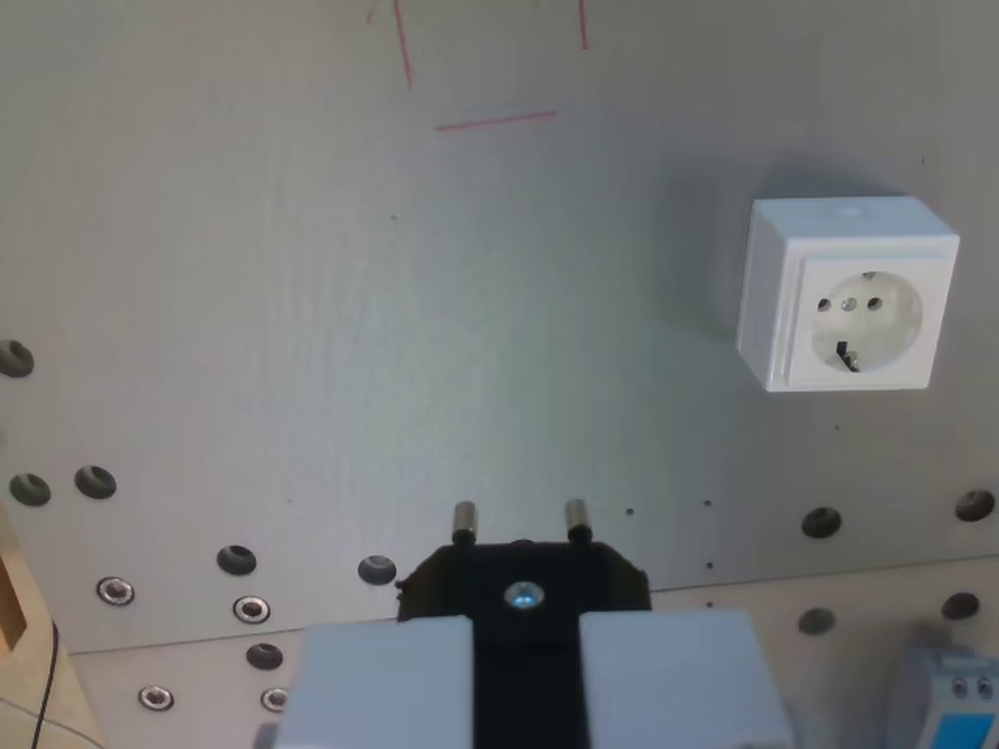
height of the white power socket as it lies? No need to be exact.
I'd say 5 centimetres.
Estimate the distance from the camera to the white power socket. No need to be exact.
Roughly 35 centimetres.
